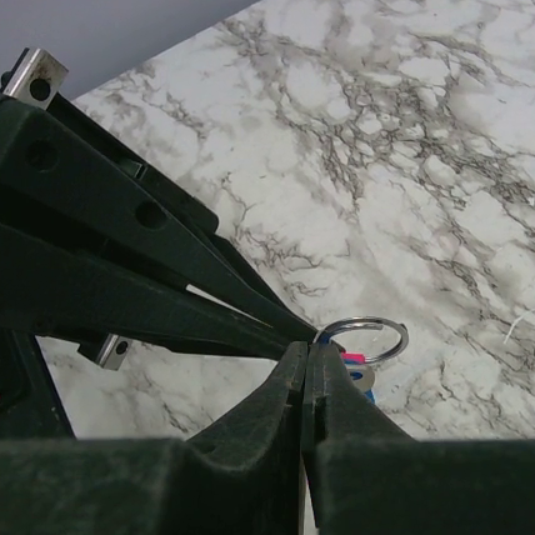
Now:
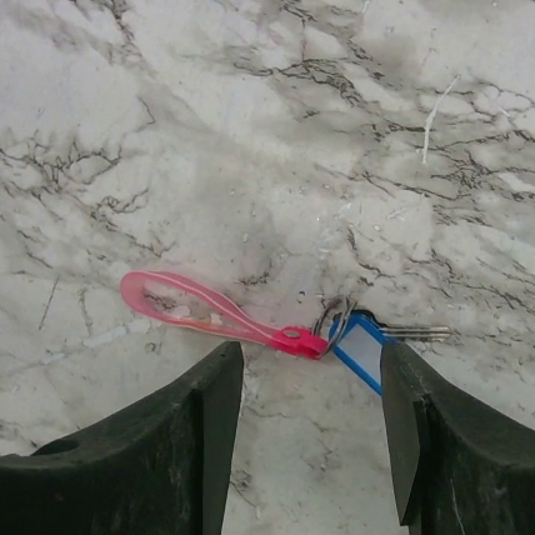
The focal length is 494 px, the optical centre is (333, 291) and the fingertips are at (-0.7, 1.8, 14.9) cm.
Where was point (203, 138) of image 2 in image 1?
[374, 275]
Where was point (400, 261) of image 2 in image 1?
[468, 393]
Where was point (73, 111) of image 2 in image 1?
[303, 231]
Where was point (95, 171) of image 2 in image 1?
[300, 266]
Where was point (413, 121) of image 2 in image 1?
[506, 318]
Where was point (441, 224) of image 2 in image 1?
[503, 382]
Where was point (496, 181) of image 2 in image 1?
out of view
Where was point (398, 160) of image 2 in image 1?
[488, 335]
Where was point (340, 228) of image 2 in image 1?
[437, 358]
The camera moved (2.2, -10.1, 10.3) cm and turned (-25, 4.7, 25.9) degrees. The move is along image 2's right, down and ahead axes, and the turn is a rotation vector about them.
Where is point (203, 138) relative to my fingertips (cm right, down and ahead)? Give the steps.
Same point in image 1: (374, 275)
Lens distortion: small
Without the rotation = (374, 275) rotated by (25, -4.7, -25.9) degrees = (272, 40)
Shift in y = 40 - 138 = -98 px
Pixels from centre = 40 - 291 = -251 px
Depth = (focal length * move down - pixels from centre * move ahead) / shift = (494 * (-10.1) - (-251) * 10.3) / (-98) = (-4989.4 - (-2585.3)) / (-98) = -2404.1 / (-98) = 24.5 cm
Right of the camera = (x - centre x) * depth / focal length = (203 - 333) * 24.5 / 494 = -6.4 cm
Down from the camera = (y - centre y) * depth / focal length = (138 - 291) * 24.5 / 494 = -7.6 cm
From the fingertips = (right, down, depth) - fingertips = (-6.4, -7.6, 24.5) - (-0.7, 1.8, 14.9) = (-5.7, -9.4, 9.6) cm
Between the fingers? no
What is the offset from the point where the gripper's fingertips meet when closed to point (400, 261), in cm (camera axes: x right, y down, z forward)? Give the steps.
Same point in image 1: (468, 393)
Lens distortion: small
Without the rotation = (468, 393) rotated by (25, -4.7, -25.9) degrees = (412, 119)
Shift in y = 119 - 261 = -142 px
Pixels from centre = 119 - 291 = -172 px
Depth = (focal length * move down - pixels from centre * move ahead) / shift = (494 * (-10.1) - (-172) * 10.3) / (-142) = (-4989.4 - (-1771.6)) / (-142) = -3217.8 / (-142) = 22.7 cm
Right of the camera = (x - centre x) * depth / focal length = (400 - 333) * 22.7 / 494 = 3.1 cm
Down from the camera = (y - centre y) * depth / focal length = (261 - 291) * 22.7 / 494 = -1.4 cm
From the fingertips = (right, down, depth) - fingertips = (3.1, -1.4, 22.7) - (-0.7, 1.8, 14.9) = (3.8, -3.2, 7.8) cm
Between the fingers? no
